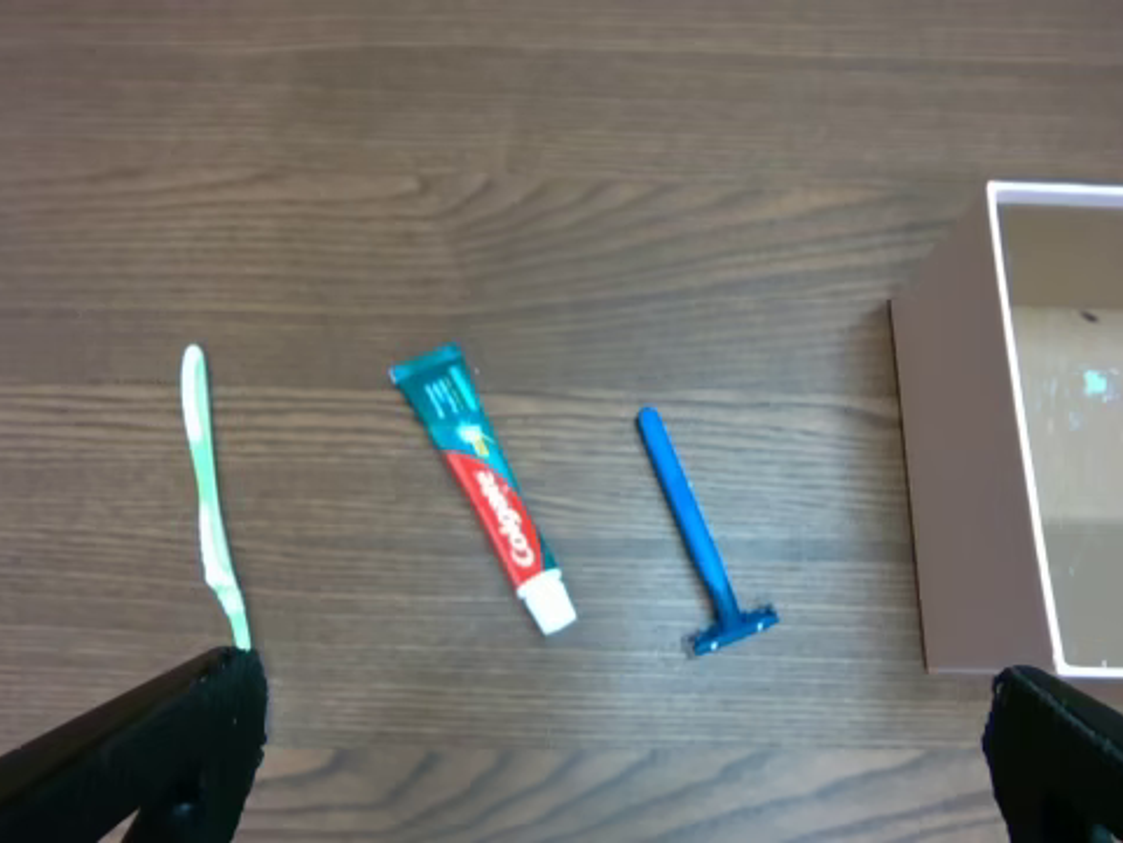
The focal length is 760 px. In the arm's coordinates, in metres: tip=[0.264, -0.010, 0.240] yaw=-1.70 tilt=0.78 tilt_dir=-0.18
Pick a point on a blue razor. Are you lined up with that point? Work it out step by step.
Blue razor: pixel (738, 624)
Where the gripper would land if it went straight down: (588, 680)
Gap right in the image ~ 0.065 m
Gap up in the image ~ 0.024 m
Image right, in the arm's axes = (cos(yaw), sin(yaw)) = (cos(-1.70), sin(-1.70)) = (-0.129, -0.992)
Image up, in the arm's axes = (-sin(yaw), cos(yaw)) = (0.992, -0.129)
Move = gap right * image right + gap up * image up = 0.065 * (-0.129, -0.992) + 0.024 * (0.992, -0.129) = (0.015, -0.068) m
Goal = tip + move = (0.264, -0.010) + (0.015, -0.068) = (0.279, -0.078) m
Distance to move = sqrt(0.015**2 + (-0.068)**2) = 0.070 m
Lined up (within 0.02 m)? 0.070 >= 0.02, so no
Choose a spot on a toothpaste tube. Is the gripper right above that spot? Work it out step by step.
Toothpaste tube: pixel (436, 382)
Where the gripper would land if it went straight down: (588, 680)
Gap right in the image ~ -0.075 m
Gap up in the image ~ 0.132 m
Image right, in the arm's axes = (cos(yaw), sin(yaw)) = (cos(-1.70), sin(-1.70)) = (-0.129, -0.992)
Image up, in the arm's axes = (-sin(yaw), cos(yaw)) = (0.992, -0.129)
Move = gap right * image right + gap up * image up = -0.075 * (-0.129, -0.992) + 0.132 * (0.992, -0.129) = (0.141, 0.057) m
Goal = tip + move = (0.264, -0.010) + (0.141, 0.057) = (0.405, 0.047) m
Distance to move = sqrt(0.141**2 + 0.057**2) = 0.152 m
Lined up (within 0.02 m)? 0.152 >= 0.02, so no
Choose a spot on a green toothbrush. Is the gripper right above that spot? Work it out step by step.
Green toothbrush: pixel (195, 375)
Where the gripper would land if it went straight down: (588, 680)
Gap right in the image ~ -0.190 m
Gap up in the image ~ 0.135 m
Image right, in the arm's axes = (cos(yaw), sin(yaw)) = (cos(-1.70), sin(-1.70)) = (-0.129, -0.992)
Image up, in the arm's axes = (-sin(yaw), cos(yaw)) = (0.992, -0.129)
Move = gap right * image right + gap up * image up = -0.190 * (-0.129, -0.992) + 0.135 * (0.992, -0.129) = (0.158, 0.171) m
Goal = tip + move = (0.264, -0.010) + (0.158, 0.171) = (0.422, 0.161) m
Distance to move = sqrt(0.158**2 + 0.171**2) = 0.233 m
Lined up (within 0.02 m)? 0.233 >= 0.02, so no
